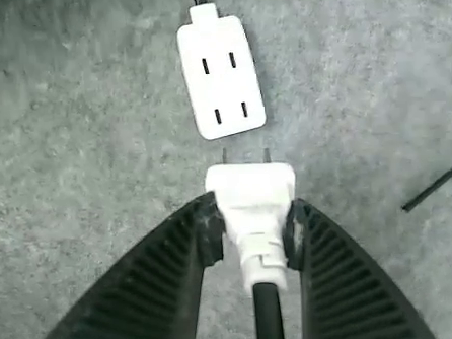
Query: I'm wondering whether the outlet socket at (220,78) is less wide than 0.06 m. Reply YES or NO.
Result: YES
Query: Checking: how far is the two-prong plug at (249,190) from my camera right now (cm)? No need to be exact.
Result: 13 cm
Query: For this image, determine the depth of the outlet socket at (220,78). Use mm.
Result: 195 mm
